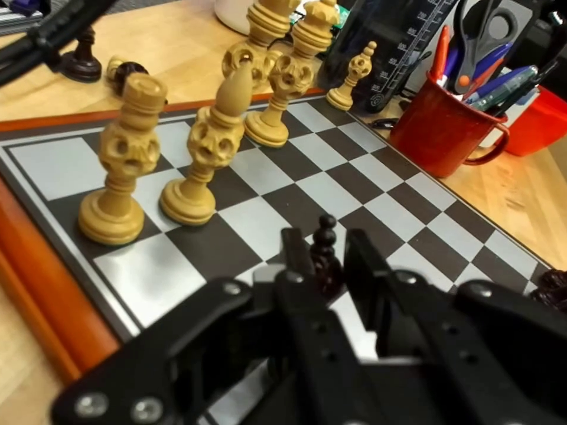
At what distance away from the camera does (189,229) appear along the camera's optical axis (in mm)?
223

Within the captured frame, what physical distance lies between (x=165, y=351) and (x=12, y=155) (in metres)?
0.168

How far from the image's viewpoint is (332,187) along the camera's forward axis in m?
0.322

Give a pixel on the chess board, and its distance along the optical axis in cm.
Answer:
(27, 248), 17.5 cm

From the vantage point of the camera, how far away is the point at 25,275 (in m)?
0.168

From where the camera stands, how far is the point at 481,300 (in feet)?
0.392

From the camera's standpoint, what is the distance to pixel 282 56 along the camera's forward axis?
0.989 ft

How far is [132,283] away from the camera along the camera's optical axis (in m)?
0.182

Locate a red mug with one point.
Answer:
[436, 127]

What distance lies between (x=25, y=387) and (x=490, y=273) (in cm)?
30.3

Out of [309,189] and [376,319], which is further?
[309,189]

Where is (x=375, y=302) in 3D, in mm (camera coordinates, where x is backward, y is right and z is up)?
(-139, 29, -28)

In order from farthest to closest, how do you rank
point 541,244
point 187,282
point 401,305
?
point 541,244 → point 187,282 → point 401,305

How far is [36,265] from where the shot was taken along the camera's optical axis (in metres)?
0.171

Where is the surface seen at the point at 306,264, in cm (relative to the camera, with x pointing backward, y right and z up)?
(-13.8, 0.7, -1.7)

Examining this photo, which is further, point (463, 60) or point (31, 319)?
point (463, 60)

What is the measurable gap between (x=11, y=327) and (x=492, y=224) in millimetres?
373

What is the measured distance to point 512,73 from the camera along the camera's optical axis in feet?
1.504

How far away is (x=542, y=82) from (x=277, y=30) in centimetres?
110.9
